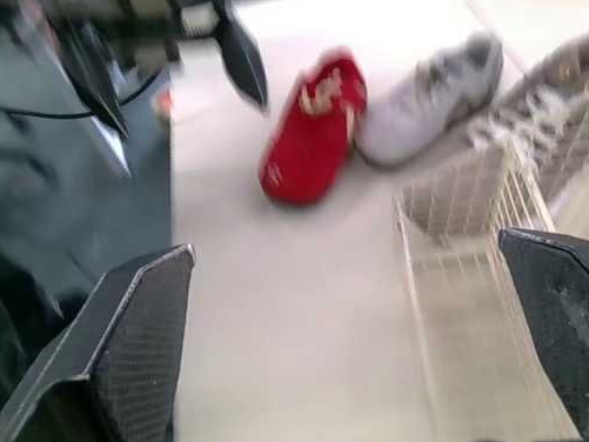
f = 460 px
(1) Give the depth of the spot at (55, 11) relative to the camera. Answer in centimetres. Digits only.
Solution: 27.7
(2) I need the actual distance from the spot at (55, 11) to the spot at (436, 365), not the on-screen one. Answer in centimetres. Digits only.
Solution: 33.7
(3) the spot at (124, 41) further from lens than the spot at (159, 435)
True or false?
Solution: True.
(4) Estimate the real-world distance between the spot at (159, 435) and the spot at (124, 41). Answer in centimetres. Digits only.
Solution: 27.5
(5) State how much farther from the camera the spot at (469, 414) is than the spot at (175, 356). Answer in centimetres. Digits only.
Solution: 21.0
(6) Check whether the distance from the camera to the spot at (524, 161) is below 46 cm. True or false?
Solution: True.
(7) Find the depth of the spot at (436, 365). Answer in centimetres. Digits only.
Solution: 32.4
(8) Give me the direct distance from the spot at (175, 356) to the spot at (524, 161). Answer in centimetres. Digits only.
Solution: 25.2
